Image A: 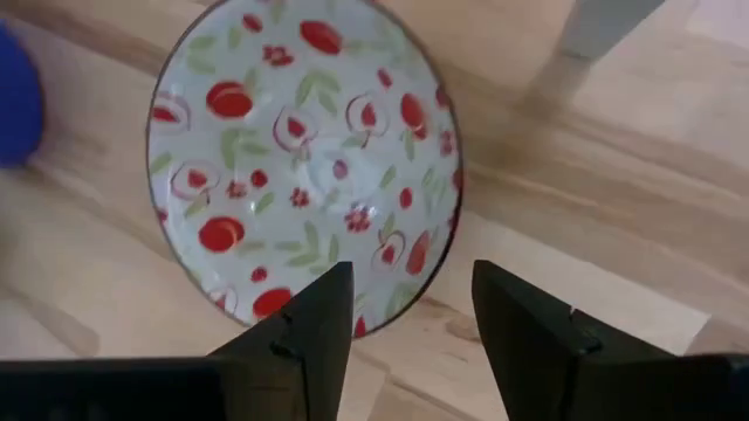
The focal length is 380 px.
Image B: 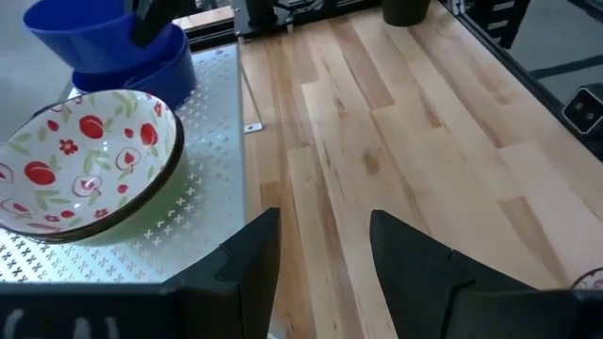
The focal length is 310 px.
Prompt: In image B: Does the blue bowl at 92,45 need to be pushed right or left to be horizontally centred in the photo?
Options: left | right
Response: right

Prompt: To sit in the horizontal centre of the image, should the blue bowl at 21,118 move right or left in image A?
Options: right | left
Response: right

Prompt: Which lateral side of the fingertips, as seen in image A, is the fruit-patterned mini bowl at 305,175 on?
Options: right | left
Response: left

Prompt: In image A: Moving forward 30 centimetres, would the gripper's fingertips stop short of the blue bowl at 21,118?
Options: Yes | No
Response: No

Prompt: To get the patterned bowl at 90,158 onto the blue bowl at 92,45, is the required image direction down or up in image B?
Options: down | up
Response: up

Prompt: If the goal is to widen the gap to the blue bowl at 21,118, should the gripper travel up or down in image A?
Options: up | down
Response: down

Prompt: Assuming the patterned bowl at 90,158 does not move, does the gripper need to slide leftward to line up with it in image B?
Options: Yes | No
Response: Yes

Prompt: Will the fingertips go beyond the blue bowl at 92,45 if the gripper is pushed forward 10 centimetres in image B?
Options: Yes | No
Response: No

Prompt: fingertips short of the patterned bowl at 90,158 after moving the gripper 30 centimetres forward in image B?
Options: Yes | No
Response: No

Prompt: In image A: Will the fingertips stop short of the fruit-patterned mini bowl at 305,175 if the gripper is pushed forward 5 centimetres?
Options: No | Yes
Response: Yes

